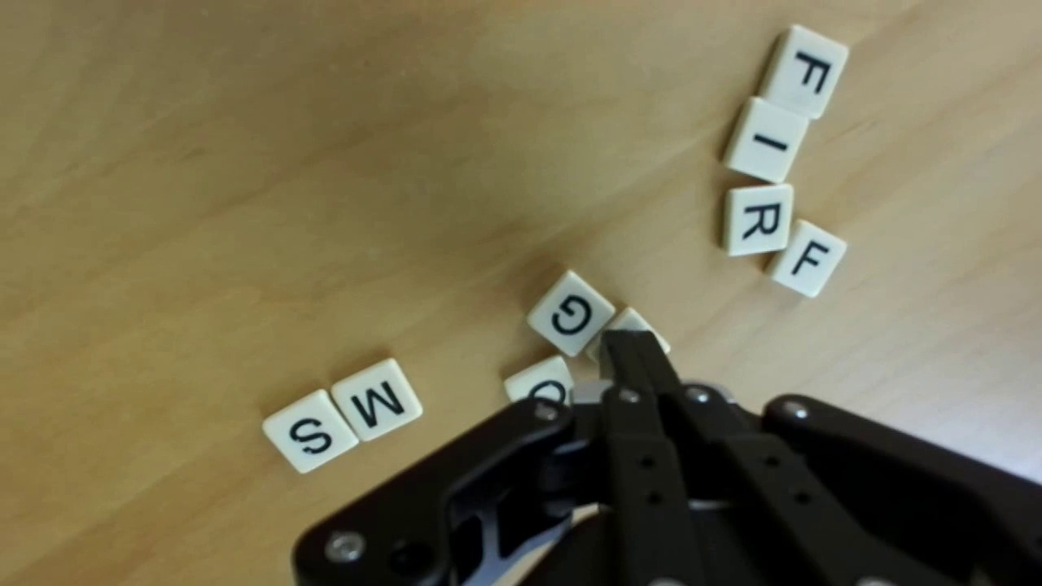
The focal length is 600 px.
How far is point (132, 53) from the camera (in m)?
0.123
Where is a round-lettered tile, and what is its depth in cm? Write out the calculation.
Pixel: (540, 378)
Opposite edges: (509, 376), (573, 380)
Size in pixels = sqrt((573 - 509)^2 + (380 - 376)^2) = 64 px
True size: about 1.8 cm
Depth = focal length * true size / size in pixels = 600 * 1.8 / 64 = 16.9 cm
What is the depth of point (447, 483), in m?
0.099
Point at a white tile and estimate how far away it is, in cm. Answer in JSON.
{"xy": [640, 326], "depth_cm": 17.1}
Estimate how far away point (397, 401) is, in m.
0.161
